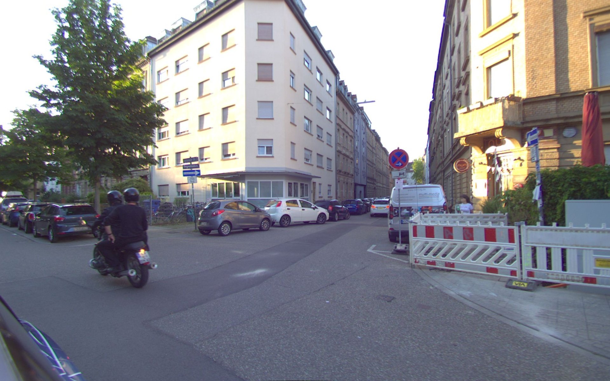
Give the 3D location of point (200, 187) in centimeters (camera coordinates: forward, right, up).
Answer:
(2709, -848, 20)

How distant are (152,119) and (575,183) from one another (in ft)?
53.6

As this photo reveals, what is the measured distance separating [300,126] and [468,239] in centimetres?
2183

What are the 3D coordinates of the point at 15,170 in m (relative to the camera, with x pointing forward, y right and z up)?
(22.24, -20.02, 1.33)

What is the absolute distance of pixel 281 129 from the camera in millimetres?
23633

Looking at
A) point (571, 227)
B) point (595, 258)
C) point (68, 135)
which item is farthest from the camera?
point (68, 135)

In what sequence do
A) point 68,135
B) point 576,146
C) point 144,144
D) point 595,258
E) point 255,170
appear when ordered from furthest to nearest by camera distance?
1. point 255,170
2. point 68,135
3. point 144,144
4. point 576,146
5. point 595,258

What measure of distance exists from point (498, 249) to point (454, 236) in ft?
2.68

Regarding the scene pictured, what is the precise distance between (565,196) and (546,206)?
362 mm

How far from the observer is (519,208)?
769cm

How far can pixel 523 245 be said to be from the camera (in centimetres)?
551

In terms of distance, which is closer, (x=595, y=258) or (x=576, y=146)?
(x=595, y=258)

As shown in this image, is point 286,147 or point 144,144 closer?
point 144,144

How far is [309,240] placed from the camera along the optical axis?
11.2m

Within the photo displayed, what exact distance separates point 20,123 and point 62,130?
13.1 metres

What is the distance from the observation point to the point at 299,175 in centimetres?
2474

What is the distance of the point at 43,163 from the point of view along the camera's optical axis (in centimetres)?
2368

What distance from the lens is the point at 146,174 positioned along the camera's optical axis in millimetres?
33800

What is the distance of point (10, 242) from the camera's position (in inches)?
493

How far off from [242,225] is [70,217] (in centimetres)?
652

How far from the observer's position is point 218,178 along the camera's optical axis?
24253 mm

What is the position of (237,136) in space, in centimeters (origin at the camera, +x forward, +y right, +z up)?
(2396, -474, 391)

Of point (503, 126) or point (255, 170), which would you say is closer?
point (503, 126)
